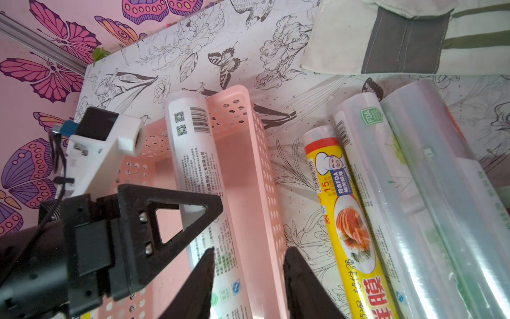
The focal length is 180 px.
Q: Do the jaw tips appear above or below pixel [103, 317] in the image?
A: above
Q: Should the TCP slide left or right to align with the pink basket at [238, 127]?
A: left
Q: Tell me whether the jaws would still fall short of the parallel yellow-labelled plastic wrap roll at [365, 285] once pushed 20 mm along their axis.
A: yep
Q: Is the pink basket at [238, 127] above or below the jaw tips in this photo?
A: above
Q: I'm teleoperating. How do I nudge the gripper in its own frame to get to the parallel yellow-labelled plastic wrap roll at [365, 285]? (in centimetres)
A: right 10.6 cm; down 8.6 cm; forward 3.7 cm
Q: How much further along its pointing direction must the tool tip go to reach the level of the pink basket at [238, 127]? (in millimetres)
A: 214 mm
